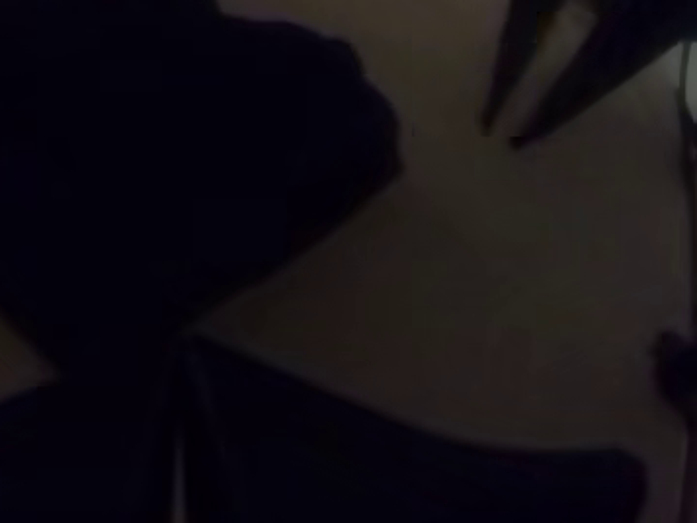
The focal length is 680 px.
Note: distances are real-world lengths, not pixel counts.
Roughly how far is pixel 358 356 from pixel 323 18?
0.195 m

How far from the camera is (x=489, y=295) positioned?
33.0 centimetres

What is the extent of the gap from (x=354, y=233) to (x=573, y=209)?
168mm

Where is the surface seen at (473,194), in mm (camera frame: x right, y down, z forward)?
(68, -34, 357)

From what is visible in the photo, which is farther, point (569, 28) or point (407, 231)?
point (569, 28)

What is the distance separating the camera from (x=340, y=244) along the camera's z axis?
0.972 feet

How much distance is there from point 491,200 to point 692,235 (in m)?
0.221

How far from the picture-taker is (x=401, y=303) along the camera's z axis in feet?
0.984

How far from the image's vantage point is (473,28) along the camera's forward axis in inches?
17.22

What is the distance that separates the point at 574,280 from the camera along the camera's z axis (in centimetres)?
37.1

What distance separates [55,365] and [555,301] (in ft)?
0.837

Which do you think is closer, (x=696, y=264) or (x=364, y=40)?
(x=364, y=40)

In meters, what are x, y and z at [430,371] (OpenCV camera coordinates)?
(0.037, 0.048, 0.292)

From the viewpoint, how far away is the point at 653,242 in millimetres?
436

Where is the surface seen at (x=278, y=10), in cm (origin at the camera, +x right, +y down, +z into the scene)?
(-3.5, -13.5, 34.7)

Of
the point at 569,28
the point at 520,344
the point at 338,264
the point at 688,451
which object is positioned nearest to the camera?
the point at 338,264

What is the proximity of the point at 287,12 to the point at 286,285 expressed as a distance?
0.165 m

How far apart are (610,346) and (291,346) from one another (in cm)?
20.1

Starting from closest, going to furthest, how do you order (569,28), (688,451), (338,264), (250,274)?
(250,274), (338,264), (688,451), (569,28)

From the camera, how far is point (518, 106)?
0.420 meters

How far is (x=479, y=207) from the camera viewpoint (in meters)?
0.355

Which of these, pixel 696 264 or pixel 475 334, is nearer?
pixel 475 334

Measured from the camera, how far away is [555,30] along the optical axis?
1.648 feet
